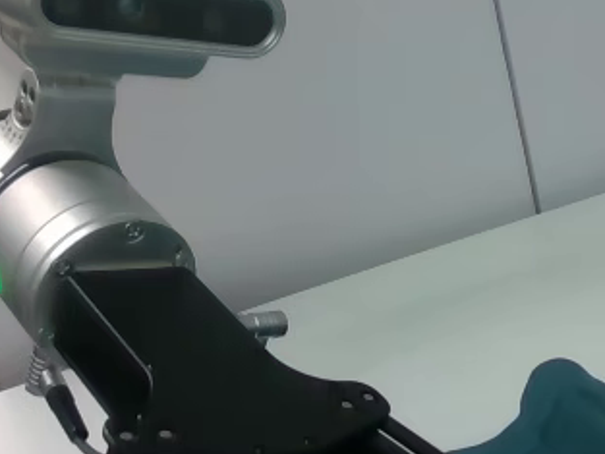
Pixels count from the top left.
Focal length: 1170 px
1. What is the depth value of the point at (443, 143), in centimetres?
80.2 cm
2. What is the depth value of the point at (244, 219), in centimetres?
79.8 cm
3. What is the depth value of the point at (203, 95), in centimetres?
76.6 cm
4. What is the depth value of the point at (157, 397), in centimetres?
32.4 cm
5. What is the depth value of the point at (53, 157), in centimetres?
41.1 cm
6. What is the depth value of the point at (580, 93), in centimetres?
80.5 cm
